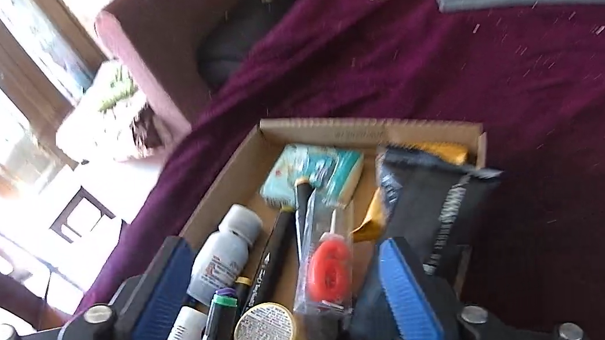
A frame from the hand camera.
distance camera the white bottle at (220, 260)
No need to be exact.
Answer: About 25 cm from the camera.
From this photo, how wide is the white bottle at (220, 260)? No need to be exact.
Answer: Somewhere near 3 cm.
